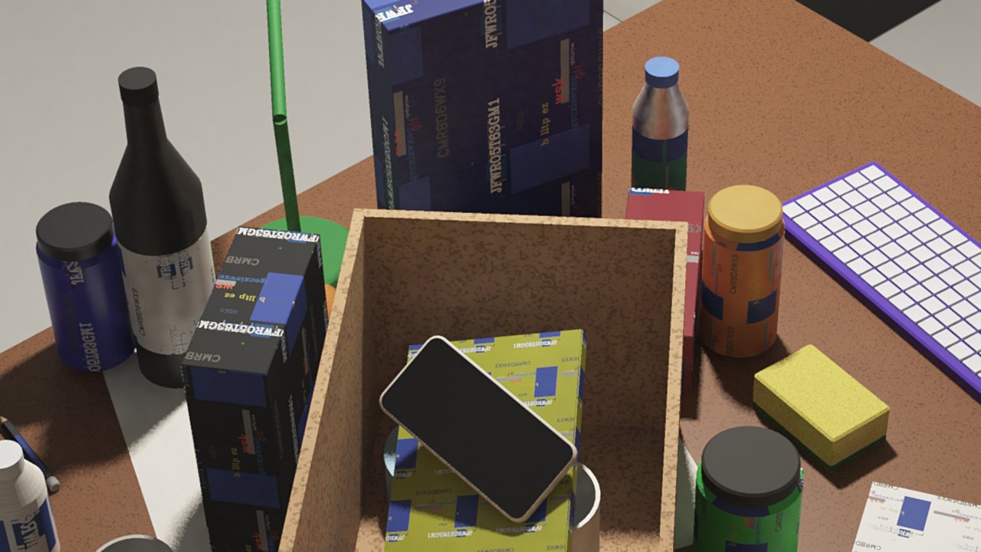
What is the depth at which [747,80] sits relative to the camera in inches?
87.95

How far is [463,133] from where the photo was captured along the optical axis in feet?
6.367

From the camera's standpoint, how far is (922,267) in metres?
1.990

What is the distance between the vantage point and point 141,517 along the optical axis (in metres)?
1.812

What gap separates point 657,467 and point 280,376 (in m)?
0.347

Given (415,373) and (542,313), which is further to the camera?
(542,313)

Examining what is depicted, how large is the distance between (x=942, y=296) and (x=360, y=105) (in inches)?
60.29

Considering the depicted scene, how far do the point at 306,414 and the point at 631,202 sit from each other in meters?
0.391

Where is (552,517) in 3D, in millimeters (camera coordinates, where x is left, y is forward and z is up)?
(-45, 1622, -174)

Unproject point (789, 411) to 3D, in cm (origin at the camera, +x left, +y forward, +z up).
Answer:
(-24.5, 184.0, -11.1)

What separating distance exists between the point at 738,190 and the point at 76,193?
5.106 ft

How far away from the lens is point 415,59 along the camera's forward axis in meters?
1.867

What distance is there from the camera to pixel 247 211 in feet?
10.391

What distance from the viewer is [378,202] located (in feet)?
6.610

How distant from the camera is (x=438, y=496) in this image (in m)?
1.662

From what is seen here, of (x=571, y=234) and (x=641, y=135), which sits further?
(x=641, y=135)

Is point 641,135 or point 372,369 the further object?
point 641,135
